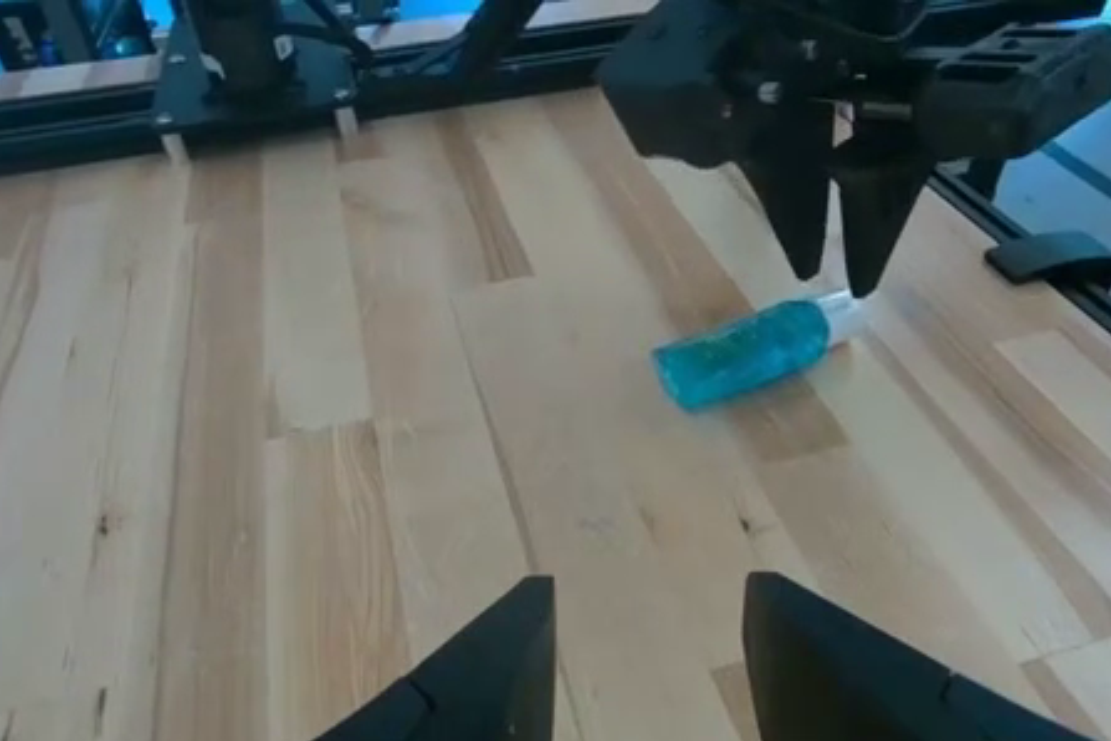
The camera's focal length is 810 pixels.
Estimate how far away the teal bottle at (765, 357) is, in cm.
33.9
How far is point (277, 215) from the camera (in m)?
0.45
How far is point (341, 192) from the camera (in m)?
0.47
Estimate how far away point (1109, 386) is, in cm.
32.9
